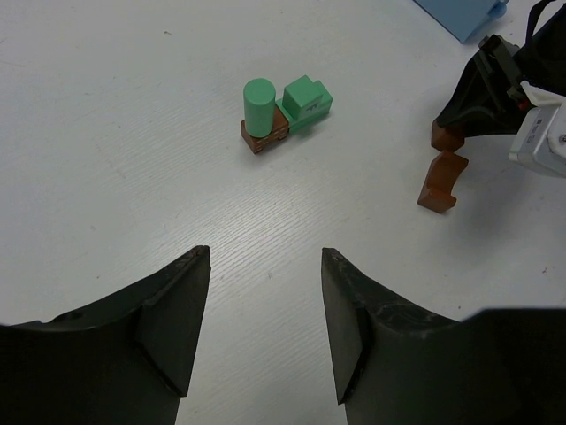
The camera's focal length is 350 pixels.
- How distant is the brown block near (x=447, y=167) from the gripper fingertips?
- Around 310 millimetres
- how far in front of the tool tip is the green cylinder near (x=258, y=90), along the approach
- Around 205 millimetres
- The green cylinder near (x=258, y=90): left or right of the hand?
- Left
